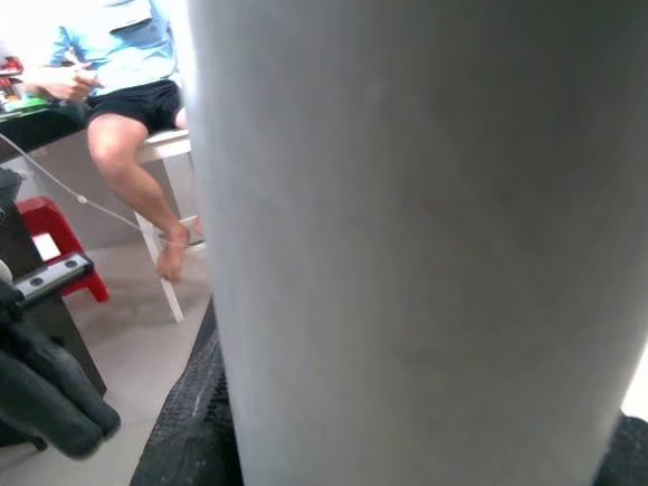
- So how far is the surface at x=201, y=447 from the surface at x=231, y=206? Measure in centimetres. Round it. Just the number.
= 3
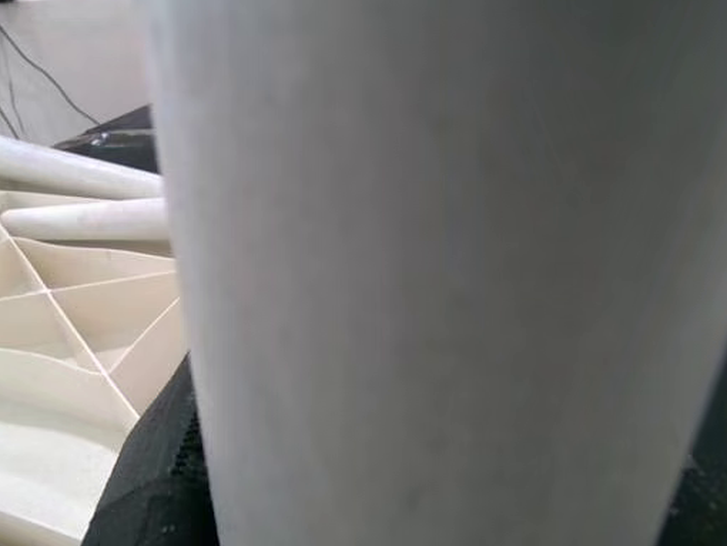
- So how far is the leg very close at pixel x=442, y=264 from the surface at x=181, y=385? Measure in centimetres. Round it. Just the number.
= 4
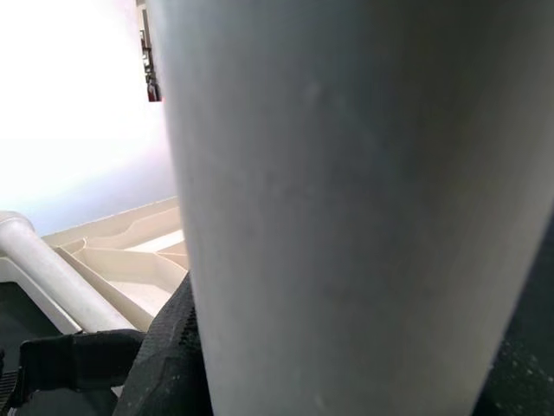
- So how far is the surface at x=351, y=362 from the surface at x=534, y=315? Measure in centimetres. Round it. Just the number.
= 3
